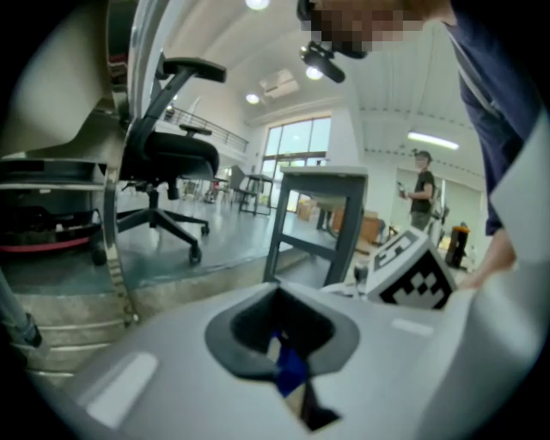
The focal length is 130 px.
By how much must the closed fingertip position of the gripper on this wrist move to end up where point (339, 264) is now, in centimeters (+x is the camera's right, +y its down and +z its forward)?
(23.8, 11.8, 35.4)

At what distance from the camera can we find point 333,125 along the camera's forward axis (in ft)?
12.426

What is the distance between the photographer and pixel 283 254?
2.641 ft

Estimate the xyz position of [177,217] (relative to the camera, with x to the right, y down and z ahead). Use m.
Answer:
(-0.528, -0.014, 0.596)

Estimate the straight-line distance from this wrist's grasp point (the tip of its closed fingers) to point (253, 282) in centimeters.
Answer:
60.8

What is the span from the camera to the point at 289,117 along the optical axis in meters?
4.762

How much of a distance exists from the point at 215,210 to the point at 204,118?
5.062 m

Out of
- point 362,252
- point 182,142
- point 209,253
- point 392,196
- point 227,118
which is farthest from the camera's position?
point 227,118

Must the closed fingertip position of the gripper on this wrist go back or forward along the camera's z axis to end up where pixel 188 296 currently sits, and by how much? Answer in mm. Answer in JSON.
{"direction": "forward", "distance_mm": 257}

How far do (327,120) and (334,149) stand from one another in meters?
1.581

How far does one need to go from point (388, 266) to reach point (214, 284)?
1.762 feet

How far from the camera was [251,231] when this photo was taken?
1.120 m

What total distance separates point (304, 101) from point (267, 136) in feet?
7.862

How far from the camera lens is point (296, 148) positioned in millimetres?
4998

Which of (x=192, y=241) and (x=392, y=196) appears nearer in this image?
(x=192, y=241)

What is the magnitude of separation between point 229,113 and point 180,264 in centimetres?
707.0

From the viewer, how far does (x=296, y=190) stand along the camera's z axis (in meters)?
0.581

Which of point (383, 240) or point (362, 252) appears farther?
point (383, 240)

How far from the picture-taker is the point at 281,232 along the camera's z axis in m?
0.632

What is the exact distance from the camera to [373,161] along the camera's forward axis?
10.588 ft

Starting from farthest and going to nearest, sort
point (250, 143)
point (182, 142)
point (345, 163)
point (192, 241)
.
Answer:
point (250, 143) → point (345, 163) → point (192, 241) → point (182, 142)

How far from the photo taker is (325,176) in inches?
19.10

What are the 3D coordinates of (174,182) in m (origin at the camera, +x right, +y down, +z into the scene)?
(-0.479, -0.178, 0.503)

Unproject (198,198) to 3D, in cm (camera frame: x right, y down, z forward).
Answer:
(-241.0, -70.3, 367.2)

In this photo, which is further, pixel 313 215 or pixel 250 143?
pixel 250 143

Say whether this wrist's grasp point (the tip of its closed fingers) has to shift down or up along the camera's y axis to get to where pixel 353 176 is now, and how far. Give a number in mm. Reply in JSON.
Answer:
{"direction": "up", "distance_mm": 214}

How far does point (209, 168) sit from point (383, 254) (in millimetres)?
553
